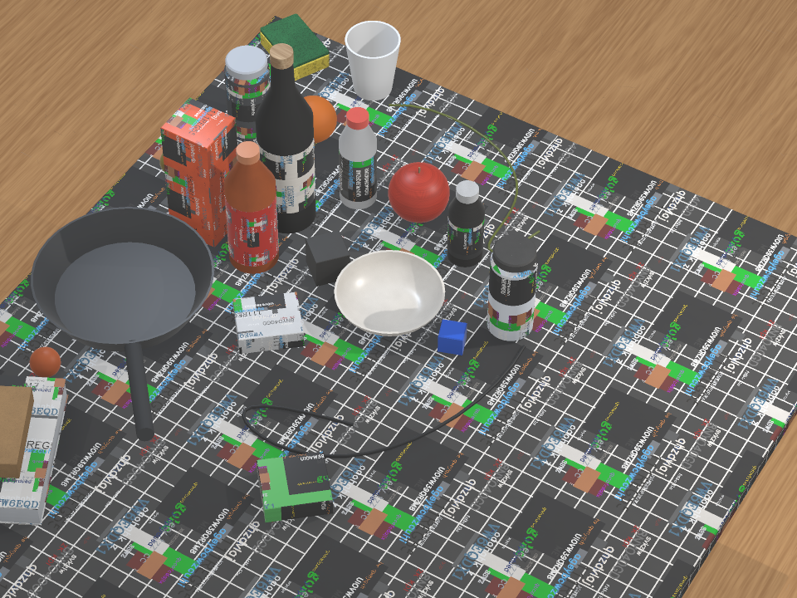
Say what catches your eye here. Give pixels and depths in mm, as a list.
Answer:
- bottle (358, 161): 3094 mm

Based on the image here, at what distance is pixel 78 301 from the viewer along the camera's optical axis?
3047 millimetres

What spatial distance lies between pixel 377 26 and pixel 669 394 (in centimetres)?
71.2

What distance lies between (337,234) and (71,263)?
1.177ft

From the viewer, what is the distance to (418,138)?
10.680 feet

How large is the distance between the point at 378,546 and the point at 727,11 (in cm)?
218.2

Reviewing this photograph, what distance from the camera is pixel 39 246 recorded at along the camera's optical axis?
4.24m

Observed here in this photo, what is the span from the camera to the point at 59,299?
10.002ft

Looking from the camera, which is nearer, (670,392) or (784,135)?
(670,392)

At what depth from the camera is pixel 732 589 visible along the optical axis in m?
3.76

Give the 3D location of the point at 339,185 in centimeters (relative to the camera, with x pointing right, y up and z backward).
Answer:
(-8.0, 15.5, -315.7)

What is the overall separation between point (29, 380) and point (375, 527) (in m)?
0.48

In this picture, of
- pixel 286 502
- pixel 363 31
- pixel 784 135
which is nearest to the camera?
pixel 286 502

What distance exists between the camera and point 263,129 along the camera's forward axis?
3.00 m

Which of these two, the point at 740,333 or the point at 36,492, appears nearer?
the point at 36,492

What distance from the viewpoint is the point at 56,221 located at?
4.28 m

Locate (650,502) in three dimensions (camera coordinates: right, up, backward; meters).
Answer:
(0.311, -0.250, -2.845)

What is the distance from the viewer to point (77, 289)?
3060 millimetres
